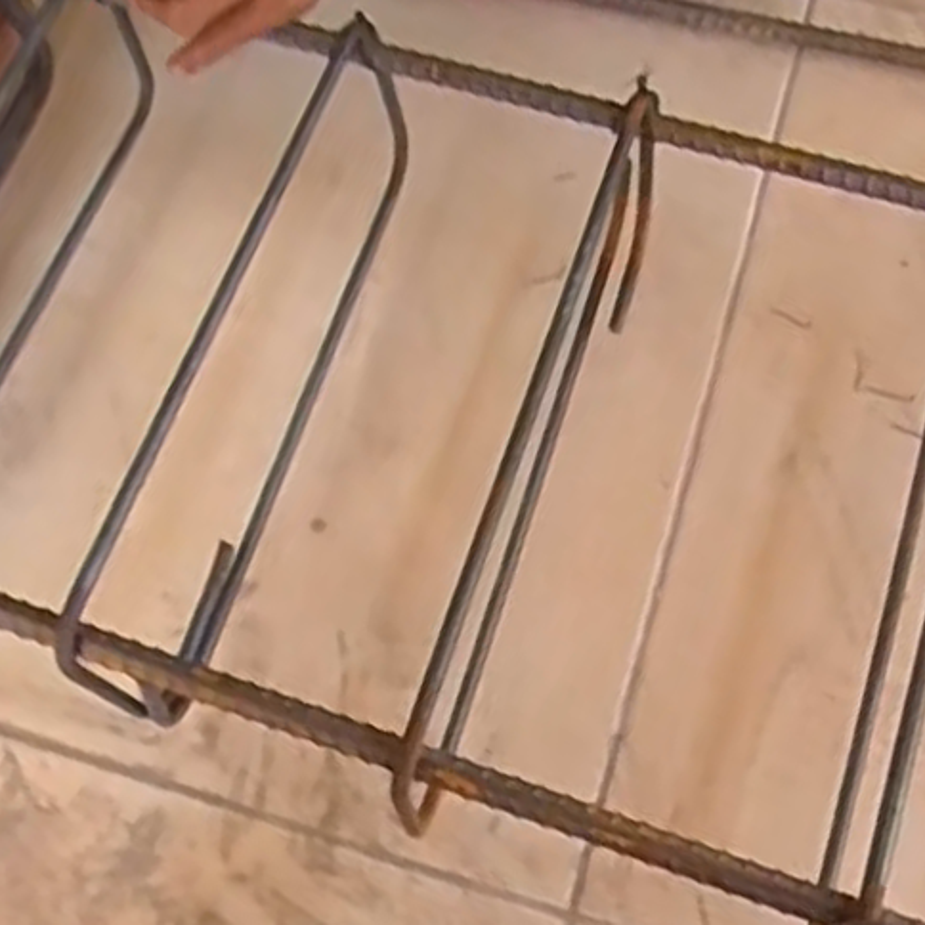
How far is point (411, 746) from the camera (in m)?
0.48
